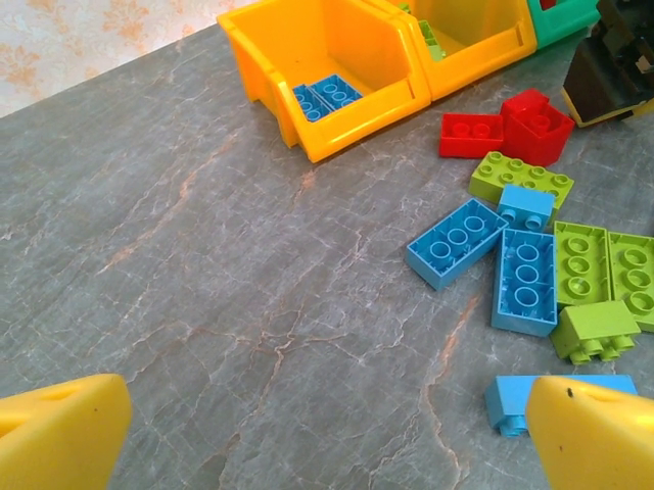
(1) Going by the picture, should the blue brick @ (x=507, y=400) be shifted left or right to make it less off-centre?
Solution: left
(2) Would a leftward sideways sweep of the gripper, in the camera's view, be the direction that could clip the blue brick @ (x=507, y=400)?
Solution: no
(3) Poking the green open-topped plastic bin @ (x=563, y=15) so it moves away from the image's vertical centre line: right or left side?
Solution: left
